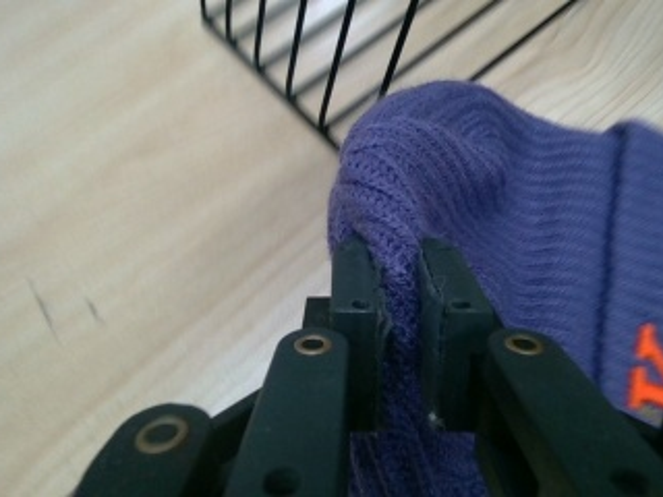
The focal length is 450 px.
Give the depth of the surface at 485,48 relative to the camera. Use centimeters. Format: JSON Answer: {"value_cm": 25.6}
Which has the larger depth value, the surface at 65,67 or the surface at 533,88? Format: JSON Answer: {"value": "surface at 65,67"}
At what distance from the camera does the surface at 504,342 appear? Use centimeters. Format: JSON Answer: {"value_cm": 7.1}
